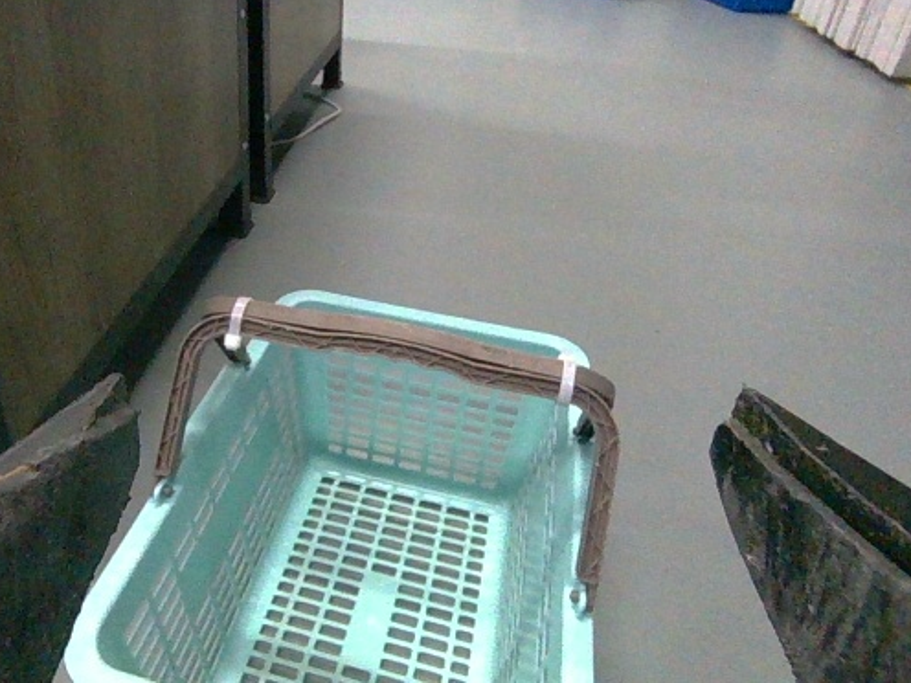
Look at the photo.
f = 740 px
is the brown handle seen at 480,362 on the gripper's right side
Yes
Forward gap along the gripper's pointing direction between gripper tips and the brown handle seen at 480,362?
25.8 centimeters
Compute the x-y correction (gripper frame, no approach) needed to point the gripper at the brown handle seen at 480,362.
Right 5.7 centimeters, down 20.2 centimeters
